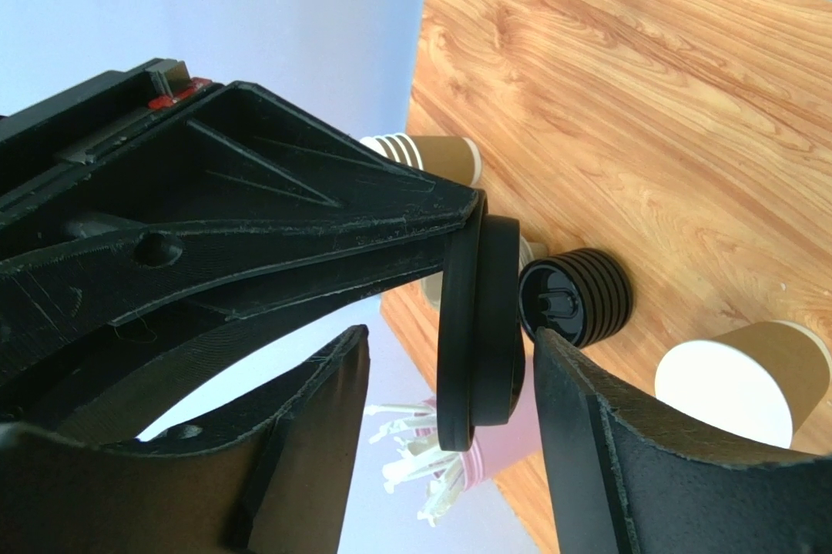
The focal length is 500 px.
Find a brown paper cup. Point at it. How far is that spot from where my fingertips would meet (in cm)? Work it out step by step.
Where the fingertips would meet: at (451, 345), depth ≈ 14.9 cm
Brown paper cup: at (743, 379), depth ≈ 29.8 cm
Ahead = object depth - fingertip depth = 29.8 - 14.9 = 14.9 cm
Right of the fingertips ≈ 17.4 cm
Down from the fingertips ≈ 4.0 cm
Distance = √(ahead² + right² + down²) = √(14.9² + 17.4² + 4.0²) = 23.3 cm
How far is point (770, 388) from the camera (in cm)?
28.6
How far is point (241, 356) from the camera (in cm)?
14.0
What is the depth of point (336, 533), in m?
0.111
